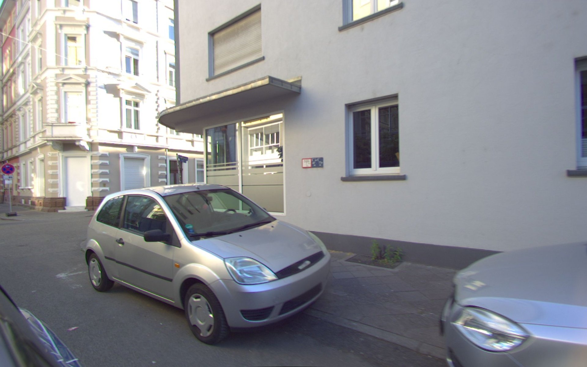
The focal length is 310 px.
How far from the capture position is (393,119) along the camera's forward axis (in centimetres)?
860

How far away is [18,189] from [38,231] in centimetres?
2132

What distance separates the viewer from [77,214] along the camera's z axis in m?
17.5

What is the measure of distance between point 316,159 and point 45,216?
58.8 ft

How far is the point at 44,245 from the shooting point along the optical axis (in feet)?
25.9

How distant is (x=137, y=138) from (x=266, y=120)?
15.1m

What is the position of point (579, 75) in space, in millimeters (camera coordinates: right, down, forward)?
(3670, -1307, 3857)

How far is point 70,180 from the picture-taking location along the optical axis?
1886cm

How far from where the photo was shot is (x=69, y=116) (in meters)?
18.9

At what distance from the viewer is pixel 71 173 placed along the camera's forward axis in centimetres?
1885

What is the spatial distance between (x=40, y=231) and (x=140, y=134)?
11.6 m

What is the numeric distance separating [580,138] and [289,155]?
473 cm

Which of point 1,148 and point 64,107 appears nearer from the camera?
point 64,107

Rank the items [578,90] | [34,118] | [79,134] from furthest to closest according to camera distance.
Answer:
[34,118] > [79,134] > [578,90]

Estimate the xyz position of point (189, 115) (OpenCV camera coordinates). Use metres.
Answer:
(-2.92, -1.91, 8.94)

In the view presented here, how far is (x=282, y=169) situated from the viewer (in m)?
7.11

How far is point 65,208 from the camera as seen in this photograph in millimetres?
18561

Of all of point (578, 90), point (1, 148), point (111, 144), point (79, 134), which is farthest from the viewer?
point (1, 148)

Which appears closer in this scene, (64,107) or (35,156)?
(64,107)

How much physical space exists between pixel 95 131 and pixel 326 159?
59.3 feet

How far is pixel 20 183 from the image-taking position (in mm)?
24942

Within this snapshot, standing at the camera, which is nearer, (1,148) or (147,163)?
(147,163)

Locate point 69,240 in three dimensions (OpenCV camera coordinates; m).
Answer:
(-6.26, 1.60, 8.71)
